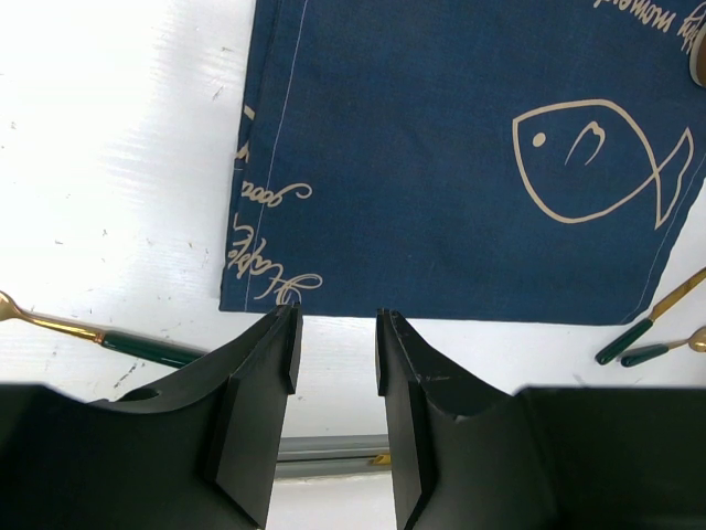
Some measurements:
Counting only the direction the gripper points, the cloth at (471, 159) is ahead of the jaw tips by 7.9 inches.
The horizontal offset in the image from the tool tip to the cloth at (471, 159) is 3.8 inches to the right.
